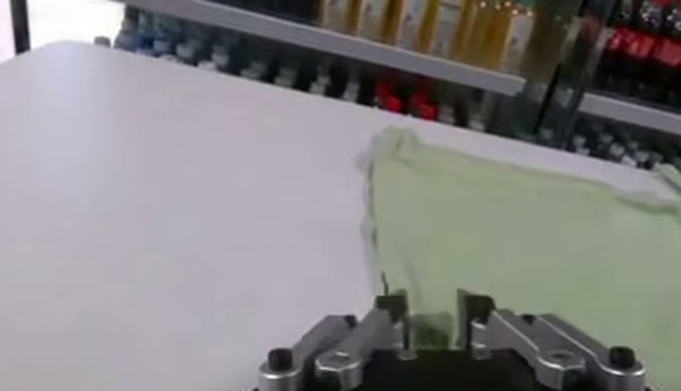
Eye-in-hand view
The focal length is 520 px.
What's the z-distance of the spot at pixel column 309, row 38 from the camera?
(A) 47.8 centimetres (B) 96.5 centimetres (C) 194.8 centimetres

B

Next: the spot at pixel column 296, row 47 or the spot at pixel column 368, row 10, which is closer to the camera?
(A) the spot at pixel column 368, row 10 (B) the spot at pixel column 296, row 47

A

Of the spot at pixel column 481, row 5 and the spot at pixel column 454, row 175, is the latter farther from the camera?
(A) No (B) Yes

A

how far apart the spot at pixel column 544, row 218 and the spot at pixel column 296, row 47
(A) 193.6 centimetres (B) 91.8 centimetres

B

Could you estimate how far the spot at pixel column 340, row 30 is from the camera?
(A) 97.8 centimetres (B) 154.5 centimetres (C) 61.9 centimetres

A

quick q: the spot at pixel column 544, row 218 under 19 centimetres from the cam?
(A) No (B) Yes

A

